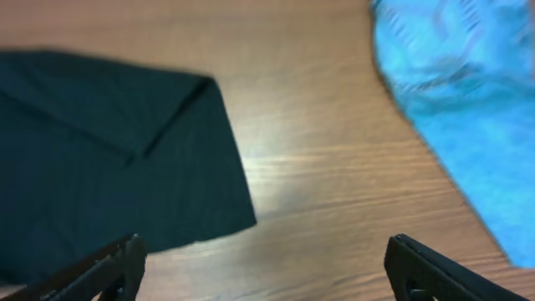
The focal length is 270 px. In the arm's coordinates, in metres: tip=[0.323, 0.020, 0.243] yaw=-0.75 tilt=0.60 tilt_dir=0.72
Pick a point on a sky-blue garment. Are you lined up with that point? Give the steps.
Sky-blue garment: at (454, 53)
Going straight down, the gripper lands at: (252, 209)
Error right in the picture: about 0.279 m
Error up in the picture: about 0.215 m
Picture right, in the arm's axes = (cos(yaw), sin(yaw)) = (cos(-0.75), sin(-0.75)) = (0.732, -0.682)
Picture up, in the arm's axes = (-sin(yaw), cos(yaw)) = (0.682, 0.732)
Move = error right * picture right + error up * picture up = 0.279 * (0.732, -0.682) + 0.215 * (0.682, 0.732) = (0.351, -0.033) m
Goal = tip + move = (0.323, 0.020) + (0.351, -0.033) = (0.674, -0.013) m
Distance to move = sqrt(0.351^2 + (-0.033)^2) = 0.353 m
Lined up (within 0.02 m)? 0.353 >= 0.02, so no
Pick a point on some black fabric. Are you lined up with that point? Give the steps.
Black fabric: at (121, 164)
Going straight down, the gripper lands at: (252, 209)
Error right in the picture: about -0.169 m
Error up in the picture: about 0.055 m
Picture right, in the arm's axes = (cos(yaw), sin(yaw)) = (cos(-0.75), sin(-0.75)) = (0.732, -0.682)
Picture up, in the arm's axes = (-sin(yaw), cos(yaw)) = (0.682, 0.732)
Move = error right * picture right + error up * picture up = -0.169 * (0.732, -0.682) + 0.055 * (0.682, 0.732) = (-0.086, 0.156) m
Goal = tip + move = (0.323, 0.020) + (-0.086, 0.156) = (0.237, 0.176) m
Distance to move = sqrt((-0.086)^2 + 0.156^2) = 0.178 m
Lined up (within 0.02 m)? 0.178 >= 0.02, so no
